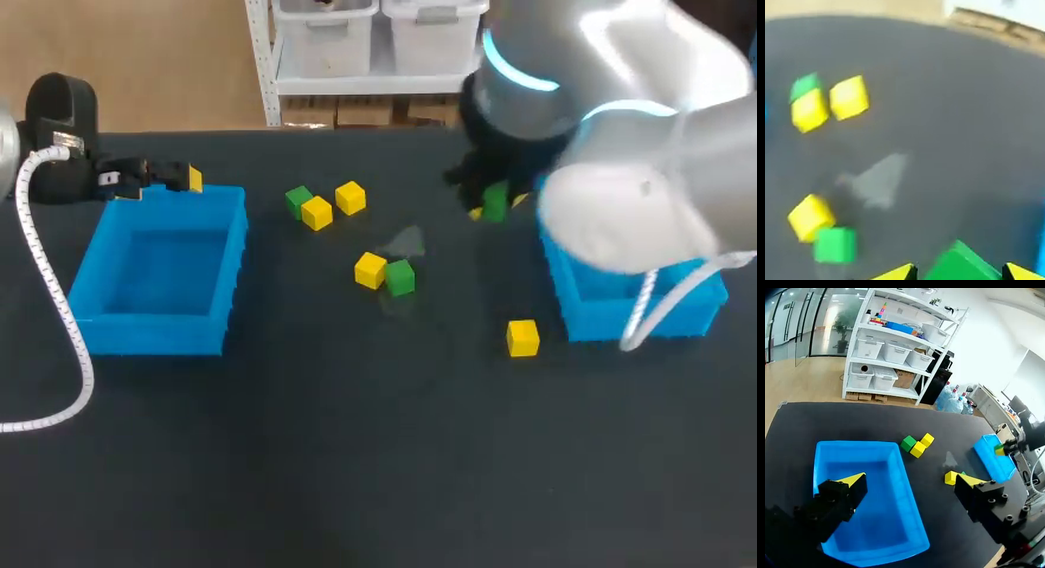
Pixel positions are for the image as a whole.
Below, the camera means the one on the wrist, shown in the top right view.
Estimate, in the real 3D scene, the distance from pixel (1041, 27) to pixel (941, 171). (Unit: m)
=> ~1.367 meters
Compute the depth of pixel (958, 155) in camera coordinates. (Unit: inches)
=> ~9.9 inches
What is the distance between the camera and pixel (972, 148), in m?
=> ~0.251 meters
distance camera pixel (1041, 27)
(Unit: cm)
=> ~116.7 centimeters
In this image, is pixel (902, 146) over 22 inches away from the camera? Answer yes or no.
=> no
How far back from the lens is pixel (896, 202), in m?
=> ~0.238 meters
